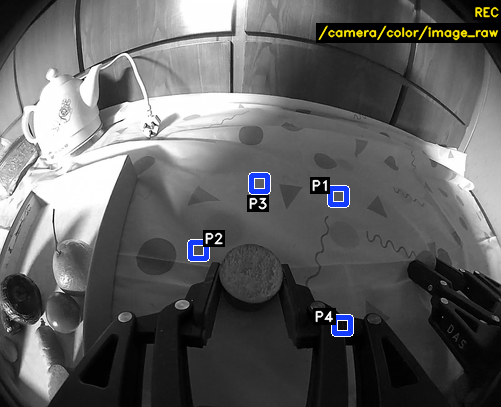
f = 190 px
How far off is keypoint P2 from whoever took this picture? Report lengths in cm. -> Roughly 13.2cm.
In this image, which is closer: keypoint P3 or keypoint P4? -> It's keypoint P4.
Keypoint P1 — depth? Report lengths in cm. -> 18.5cm or so.
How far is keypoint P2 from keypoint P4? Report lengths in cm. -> approx 10.4cm
